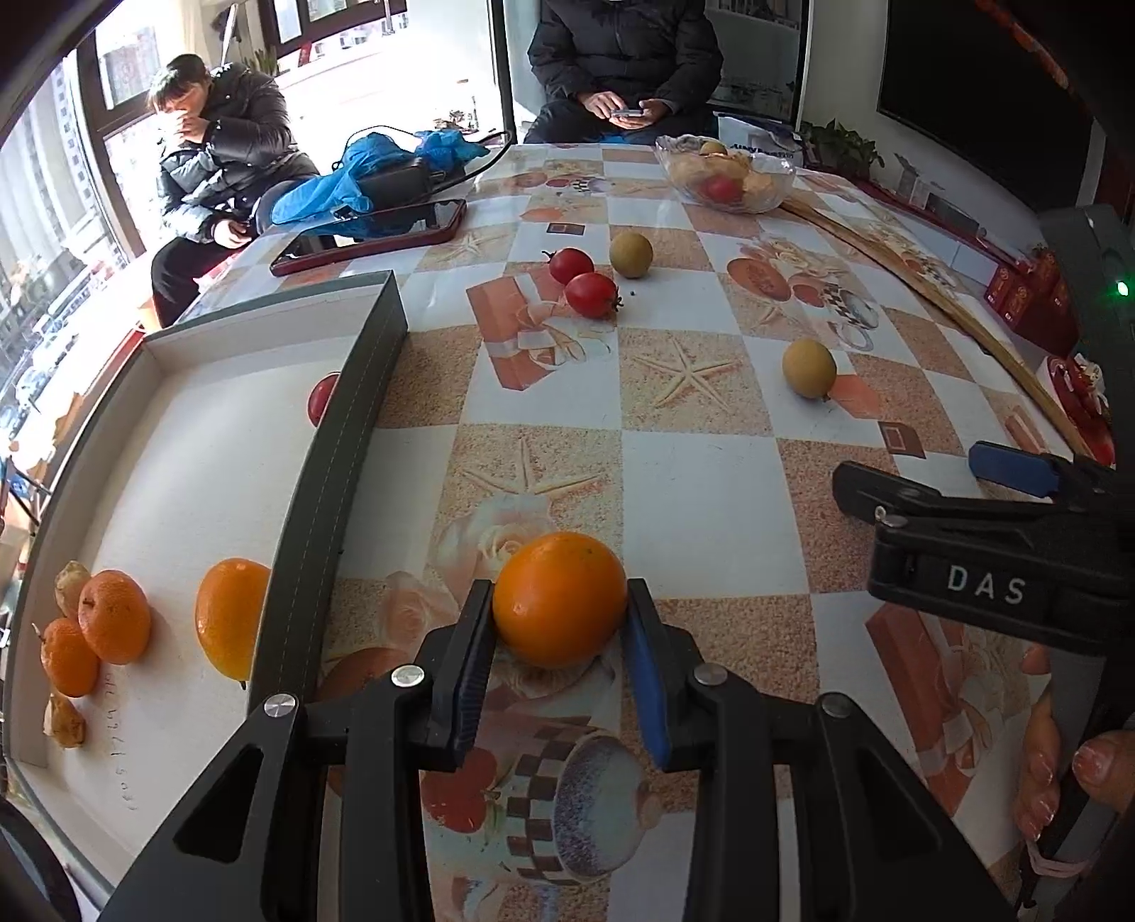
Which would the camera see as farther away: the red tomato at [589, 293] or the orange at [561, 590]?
red tomato
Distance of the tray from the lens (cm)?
16.3
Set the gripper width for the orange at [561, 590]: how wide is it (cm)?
3.3
